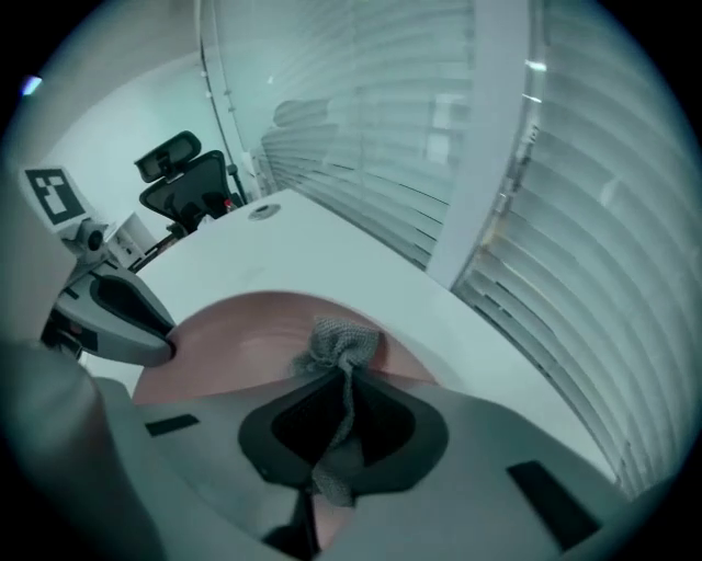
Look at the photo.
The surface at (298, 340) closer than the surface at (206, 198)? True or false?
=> true
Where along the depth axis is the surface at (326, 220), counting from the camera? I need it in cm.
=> approximately 24.2 centimetres
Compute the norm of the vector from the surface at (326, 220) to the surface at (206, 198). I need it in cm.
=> approximately 106.9 centimetres
